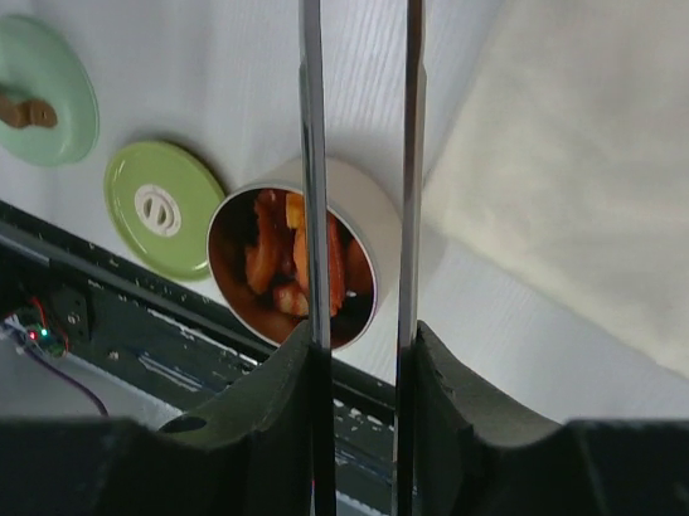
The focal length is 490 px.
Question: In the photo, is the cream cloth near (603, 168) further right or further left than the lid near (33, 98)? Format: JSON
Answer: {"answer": "right"}

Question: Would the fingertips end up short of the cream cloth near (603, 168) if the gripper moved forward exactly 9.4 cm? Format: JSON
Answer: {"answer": true}

